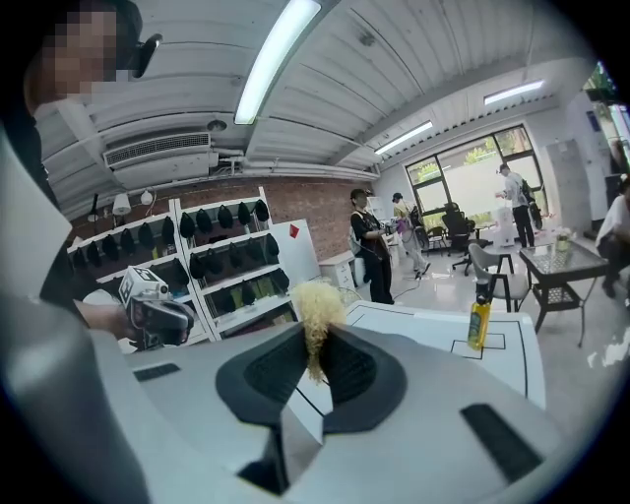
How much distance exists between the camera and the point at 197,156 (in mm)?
1316

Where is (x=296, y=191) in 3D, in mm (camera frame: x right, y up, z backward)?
(-341, 1093, -2715)

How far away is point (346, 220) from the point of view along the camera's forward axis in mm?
3431

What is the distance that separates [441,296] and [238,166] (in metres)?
3.432

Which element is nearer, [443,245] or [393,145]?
[393,145]

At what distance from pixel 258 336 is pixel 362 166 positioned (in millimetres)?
4757

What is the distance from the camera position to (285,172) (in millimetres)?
2362

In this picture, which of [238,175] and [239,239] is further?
[238,175]

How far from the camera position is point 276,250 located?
1665mm

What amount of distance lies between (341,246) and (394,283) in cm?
135.5

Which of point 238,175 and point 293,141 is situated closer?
point 238,175

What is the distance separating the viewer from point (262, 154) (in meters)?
2.244

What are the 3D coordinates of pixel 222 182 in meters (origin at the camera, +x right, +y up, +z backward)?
(-1.405, 1.015, -1.957)

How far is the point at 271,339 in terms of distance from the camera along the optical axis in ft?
0.247

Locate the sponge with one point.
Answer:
(317, 312)

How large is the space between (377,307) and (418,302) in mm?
1578

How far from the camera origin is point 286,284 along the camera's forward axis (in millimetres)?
1692

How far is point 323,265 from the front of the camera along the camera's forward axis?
2582 mm
